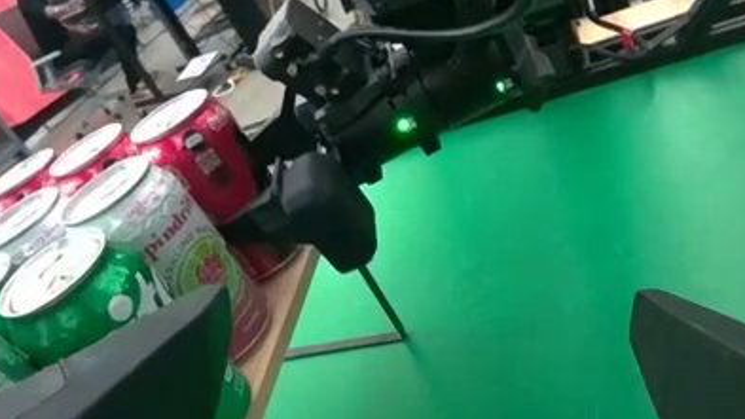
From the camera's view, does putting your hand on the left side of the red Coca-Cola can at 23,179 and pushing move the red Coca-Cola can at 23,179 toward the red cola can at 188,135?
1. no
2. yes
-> 2
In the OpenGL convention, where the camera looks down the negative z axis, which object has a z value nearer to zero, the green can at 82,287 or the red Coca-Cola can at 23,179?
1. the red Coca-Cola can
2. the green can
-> 2
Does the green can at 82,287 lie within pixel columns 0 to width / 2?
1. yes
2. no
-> 1
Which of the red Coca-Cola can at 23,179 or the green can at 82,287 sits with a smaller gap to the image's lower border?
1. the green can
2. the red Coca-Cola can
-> 1
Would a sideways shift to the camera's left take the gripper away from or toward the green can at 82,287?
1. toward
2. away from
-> 1
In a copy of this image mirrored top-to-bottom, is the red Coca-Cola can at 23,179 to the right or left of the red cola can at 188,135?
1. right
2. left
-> 2
